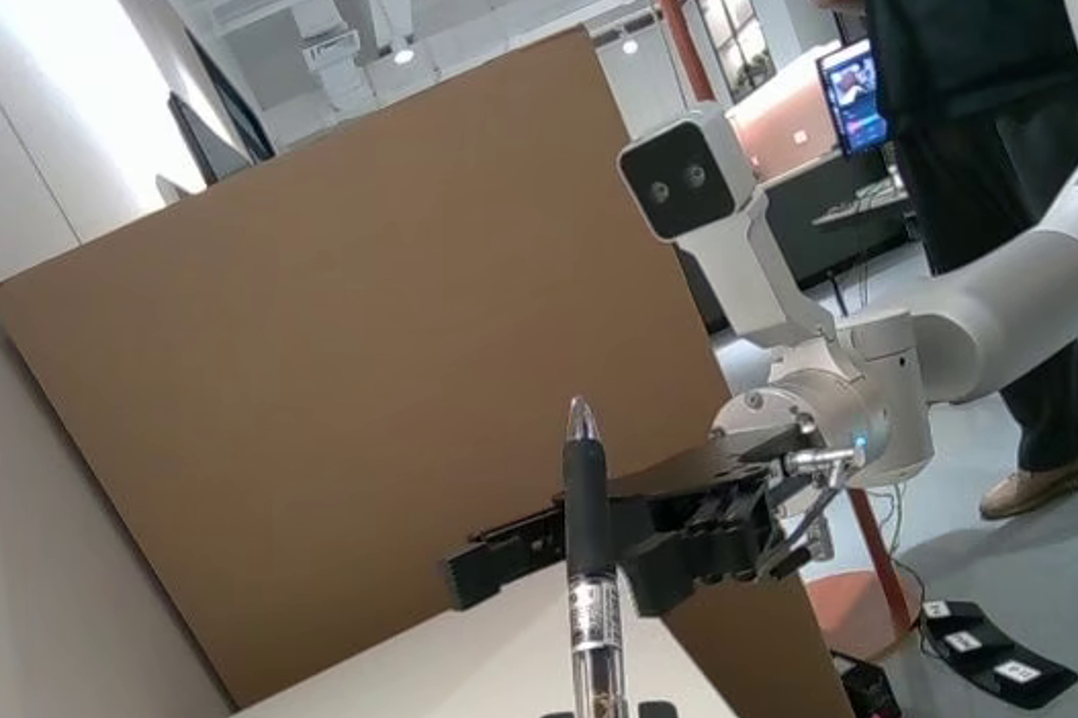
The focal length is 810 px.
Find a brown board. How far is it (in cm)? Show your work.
Position in the image: (369, 395)
Edges: (113, 499), (661, 246)
Size in the image = sqrt((661 - 113)**2 + (499 - 246)**2) = 604 px
True size ~ 68.8 cm
Depth = focal length * true size / size in the image = 810 * 68.8 / 604 = 92.3 cm
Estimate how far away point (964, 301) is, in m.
0.423
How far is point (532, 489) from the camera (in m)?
0.955
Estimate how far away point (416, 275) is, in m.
0.896
